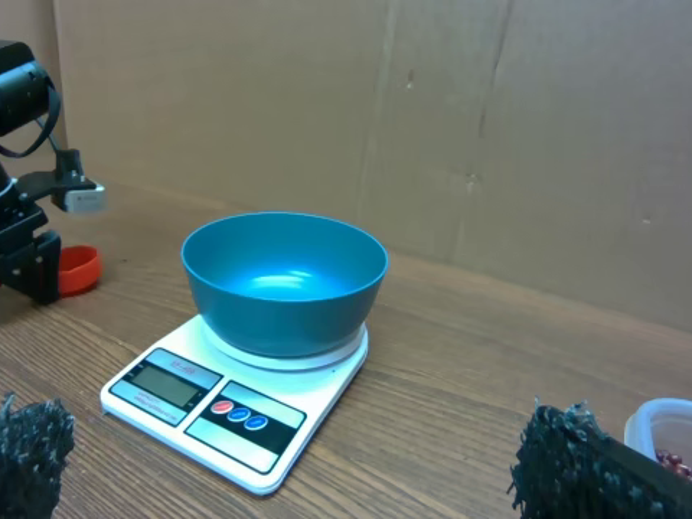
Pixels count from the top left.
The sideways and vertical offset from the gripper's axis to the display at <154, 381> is 11.1 cm to the left and 15.9 cm down.
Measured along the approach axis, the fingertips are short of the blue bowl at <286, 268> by 34.3 cm.
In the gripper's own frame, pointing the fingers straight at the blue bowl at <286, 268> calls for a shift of 1.6 cm to the left and 13.0 cm down.
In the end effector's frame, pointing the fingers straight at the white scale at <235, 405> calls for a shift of 4.7 cm to the left and 16.4 cm down.
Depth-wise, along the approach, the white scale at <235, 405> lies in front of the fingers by 18.7 cm.
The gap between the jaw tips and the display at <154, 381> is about 28.5 cm.
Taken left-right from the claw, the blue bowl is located 1.6 cm to the left.
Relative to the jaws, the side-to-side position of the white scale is 4.7 cm to the left.
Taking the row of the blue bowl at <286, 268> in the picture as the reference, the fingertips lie below it.
